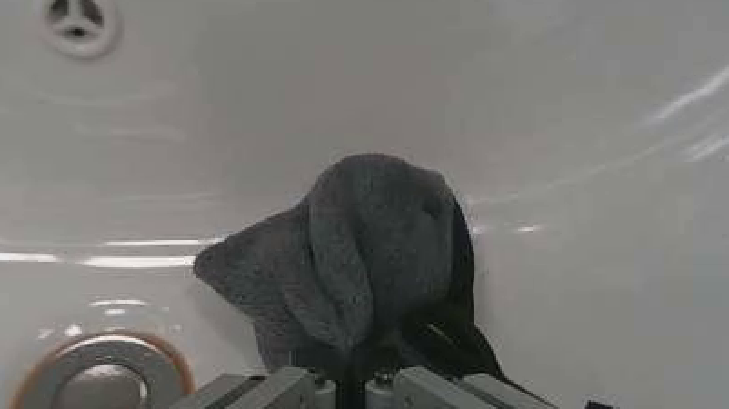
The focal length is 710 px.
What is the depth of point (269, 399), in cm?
14.7
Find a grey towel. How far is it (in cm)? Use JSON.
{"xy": [324, 273], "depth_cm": 20.9}
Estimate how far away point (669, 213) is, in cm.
24.6
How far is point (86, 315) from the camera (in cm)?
26.5
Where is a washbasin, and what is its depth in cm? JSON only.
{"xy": [648, 95], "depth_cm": 23.4}
